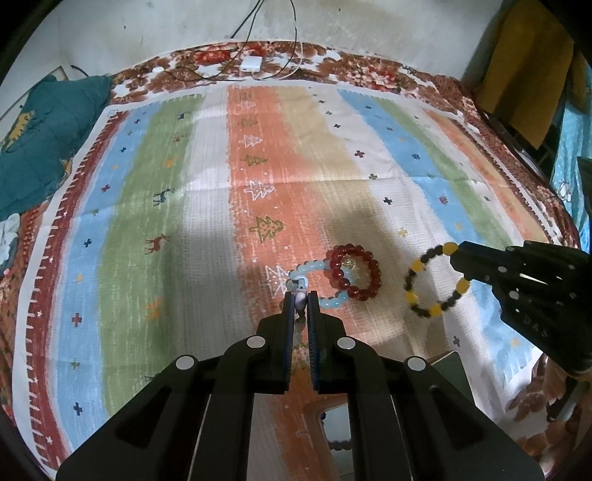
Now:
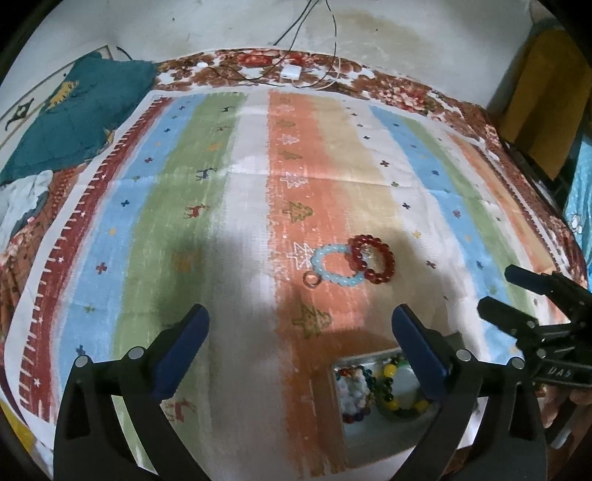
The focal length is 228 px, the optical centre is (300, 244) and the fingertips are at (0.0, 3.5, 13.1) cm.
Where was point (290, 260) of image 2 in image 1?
[263, 289]
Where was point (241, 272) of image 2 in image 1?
[212, 310]
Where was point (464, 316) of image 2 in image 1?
[460, 319]
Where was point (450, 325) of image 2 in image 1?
[447, 332]
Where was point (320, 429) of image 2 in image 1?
[319, 459]
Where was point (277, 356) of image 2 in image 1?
[263, 398]
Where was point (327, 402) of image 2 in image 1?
[320, 434]
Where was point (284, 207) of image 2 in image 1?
[250, 224]
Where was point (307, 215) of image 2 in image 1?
[277, 230]
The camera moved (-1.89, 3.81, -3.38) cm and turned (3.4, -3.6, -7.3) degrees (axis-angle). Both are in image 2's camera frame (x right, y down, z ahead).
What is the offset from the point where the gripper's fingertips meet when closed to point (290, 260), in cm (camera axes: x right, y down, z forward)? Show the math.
Match in image 1: (263, 289)
Lens distortion: small
Without the rotation = (263, 289) rotated by (-3.4, 3.6, 7.3) degrees = (271, 299)
Disparity in y = 299 − 260 = 39 px
Pixels from centre = 299 − 244 = 55 px
Depth = (focal length × move down − pixels from centre × move ahead) ÷ disparity = (228 × 3.81 − 55 × (-3.38)) ÷ 39 = (868.68 − (-185.9)) ÷ 39 = 1054.58 ÷ 39 = 27.0 cm
Right of the camera = (x − centre x) × depth ÷ focal length = (290 − 300) × 27.0 ÷ 228 = -1.2 cm
Down from the camera = (y − centre y) × depth ÷ focal length = (260 − 244) × 27.0 ÷ 228 = 1.9 cm
From the fingertips = (right, down, depth) − fingertips = (-1.2, 1.9, 27.0) − (0.0, 3.5, 13.1) = (-1.2, -1.6, 13.9) cm
Between the fingers? no
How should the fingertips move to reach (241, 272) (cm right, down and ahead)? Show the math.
Match in image 1: (212, 310)
Lens distortion: too large to triangulate
Depth ≈ 25.0 cm
Right of the camera ≈ -6.7 cm
Down from the camera ≈ 3.2 cm
From the fingertips = (right, down, depth) − fingertips = (-6.7, 3.2, 25.0) − (0.0, 3.5, 13.1) = (-6.7, -0.3, 11.9) cm
Between the fingers? no
